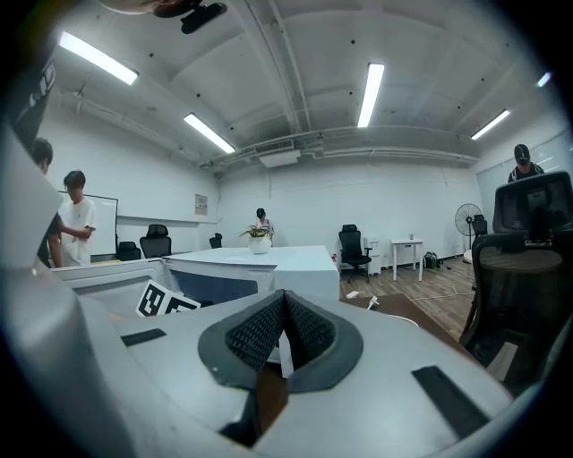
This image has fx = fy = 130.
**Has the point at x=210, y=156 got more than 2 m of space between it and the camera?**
yes

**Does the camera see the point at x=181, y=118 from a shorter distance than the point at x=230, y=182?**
yes

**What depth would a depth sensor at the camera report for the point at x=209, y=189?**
~3.89 m

